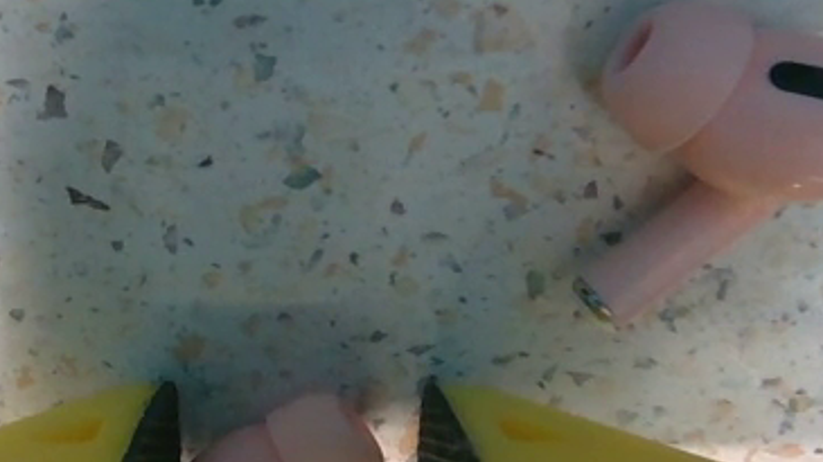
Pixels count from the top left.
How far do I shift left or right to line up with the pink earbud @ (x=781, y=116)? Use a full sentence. I need to move sideways to line up with the pink earbud @ (x=781, y=116), and the move is 3.8 cm to the right.
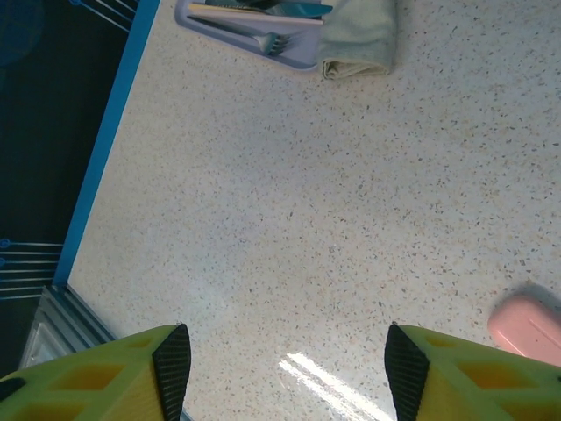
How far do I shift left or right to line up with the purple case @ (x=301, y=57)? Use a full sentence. I need to move sideways to line up with the purple case @ (x=301, y=57), and the move is 2.0 cm to the right.
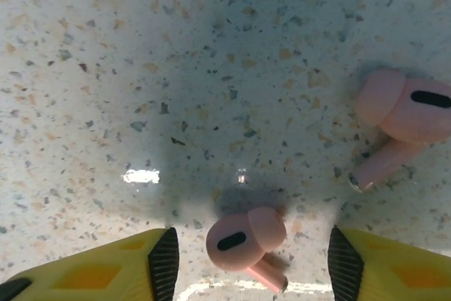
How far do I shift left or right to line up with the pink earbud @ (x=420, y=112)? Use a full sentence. I need to move sideways to line up with the pink earbud @ (x=420, y=112), and the move is 3.4 cm to the right.
